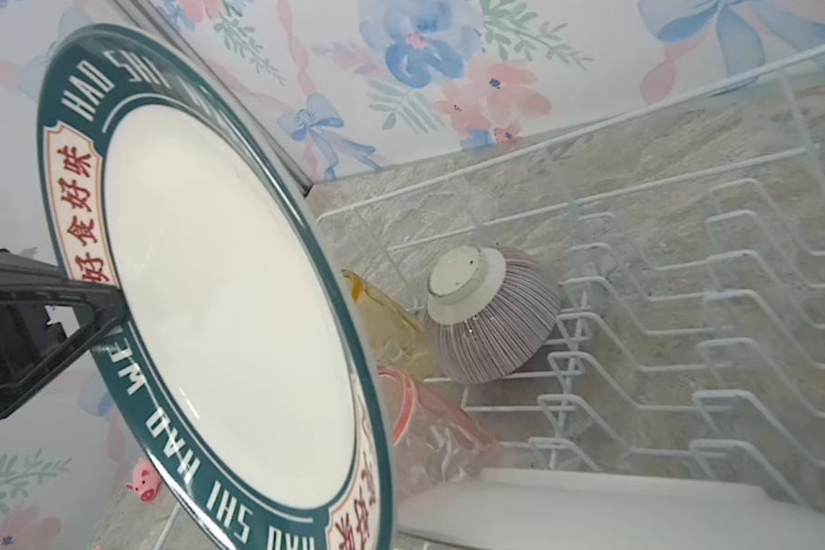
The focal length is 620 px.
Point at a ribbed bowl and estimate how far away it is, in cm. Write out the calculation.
Pixel: (492, 341)
Opposite edges: (448, 372), (544, 272)
Size in the image = √((544 - 448)² + (372 - 272)²) = 139 px
Physical size ≈ 9.8 cm
Depth = focal length × physical size / size in the image = 620 × 9.8 / 139 = 43.7 cm
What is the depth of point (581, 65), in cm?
60.1
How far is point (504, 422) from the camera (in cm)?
45.5
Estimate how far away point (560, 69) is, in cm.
61.6
